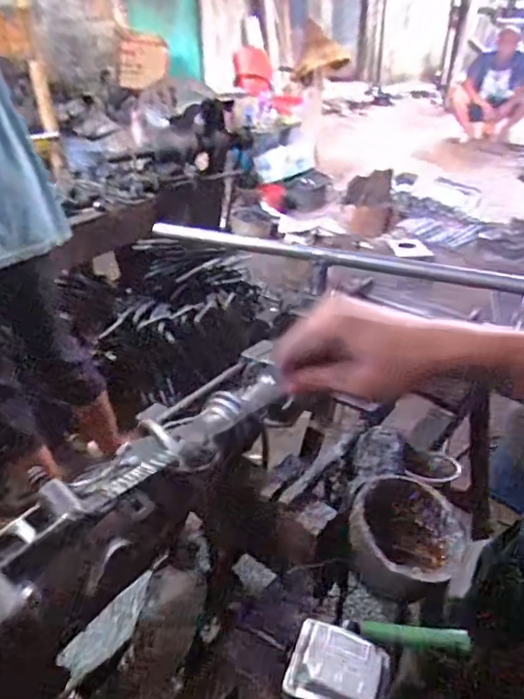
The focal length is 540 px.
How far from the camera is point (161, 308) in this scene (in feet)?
5.639

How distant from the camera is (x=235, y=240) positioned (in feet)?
2.348

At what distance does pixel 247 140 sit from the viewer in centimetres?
205.4

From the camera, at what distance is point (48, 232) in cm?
104.0

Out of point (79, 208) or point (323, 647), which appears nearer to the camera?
point (323, 647)

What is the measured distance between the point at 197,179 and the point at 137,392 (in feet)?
2.461

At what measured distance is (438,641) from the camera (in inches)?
20.75

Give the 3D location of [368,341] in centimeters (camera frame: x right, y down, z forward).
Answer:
(7.3, -0.5, 37.4)

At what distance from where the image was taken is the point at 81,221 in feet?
5.483

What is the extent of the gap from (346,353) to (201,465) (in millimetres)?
282

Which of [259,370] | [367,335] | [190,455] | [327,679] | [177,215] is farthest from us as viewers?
[177,215]

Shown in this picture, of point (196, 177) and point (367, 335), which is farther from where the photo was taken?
point (196, 177)

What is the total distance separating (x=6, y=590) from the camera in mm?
391

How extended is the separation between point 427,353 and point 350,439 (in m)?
0.299

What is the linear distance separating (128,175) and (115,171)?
47 mm

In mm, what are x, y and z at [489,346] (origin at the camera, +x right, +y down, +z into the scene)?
(160, -2, 377)

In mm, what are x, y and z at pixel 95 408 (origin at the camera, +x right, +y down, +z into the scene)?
(-526, 189, 1720)

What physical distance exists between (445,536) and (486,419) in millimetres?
161

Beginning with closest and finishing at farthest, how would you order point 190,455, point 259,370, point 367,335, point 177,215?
1. point 367,335
2. point 190,455
3. point 259,370
4. point 177,215

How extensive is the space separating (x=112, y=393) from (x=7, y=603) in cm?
137.5

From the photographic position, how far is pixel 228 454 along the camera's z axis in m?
0.604

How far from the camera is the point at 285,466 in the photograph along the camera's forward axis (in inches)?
24.27
